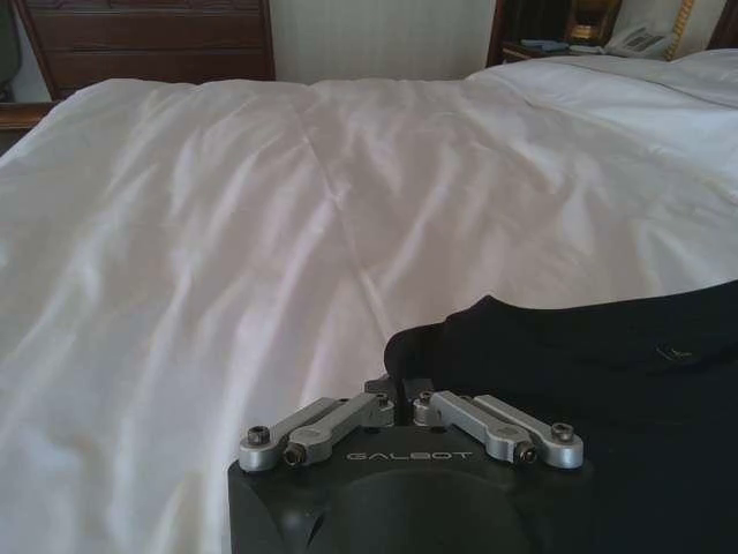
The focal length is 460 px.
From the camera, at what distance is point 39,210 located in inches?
21.77

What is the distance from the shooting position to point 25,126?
42.07 inches

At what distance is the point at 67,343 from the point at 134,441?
122 mm

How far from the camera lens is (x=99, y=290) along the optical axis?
434 mm

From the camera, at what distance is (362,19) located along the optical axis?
9.341ft

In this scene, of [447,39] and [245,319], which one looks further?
[447,39]

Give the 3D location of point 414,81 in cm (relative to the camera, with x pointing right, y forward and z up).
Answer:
(12.5, 128.1, 57.2)

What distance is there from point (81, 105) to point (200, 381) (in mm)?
827

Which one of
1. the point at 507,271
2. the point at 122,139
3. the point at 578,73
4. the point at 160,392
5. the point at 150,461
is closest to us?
the point at 150,461

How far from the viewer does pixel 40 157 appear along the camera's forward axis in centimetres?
68.4

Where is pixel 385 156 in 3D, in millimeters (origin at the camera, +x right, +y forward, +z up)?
(25, 750, 210)

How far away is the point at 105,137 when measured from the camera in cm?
77.8

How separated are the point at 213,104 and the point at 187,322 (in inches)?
27.39

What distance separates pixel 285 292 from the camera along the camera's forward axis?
43.6 cm

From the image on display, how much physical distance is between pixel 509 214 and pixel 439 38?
9.533 feet

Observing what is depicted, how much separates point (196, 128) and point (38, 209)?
1.140 feet

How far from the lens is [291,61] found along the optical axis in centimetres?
288.0

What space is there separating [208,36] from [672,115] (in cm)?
221.3

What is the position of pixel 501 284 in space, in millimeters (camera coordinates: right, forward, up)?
(133, 465, -1)

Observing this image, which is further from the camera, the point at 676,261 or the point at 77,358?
the point at 676,261

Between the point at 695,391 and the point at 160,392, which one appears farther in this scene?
the point at 160,392

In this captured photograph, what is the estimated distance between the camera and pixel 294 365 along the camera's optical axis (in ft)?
1.187

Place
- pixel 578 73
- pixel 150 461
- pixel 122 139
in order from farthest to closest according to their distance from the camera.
pixel 578 73
pixel 122 139
pixel 150 461
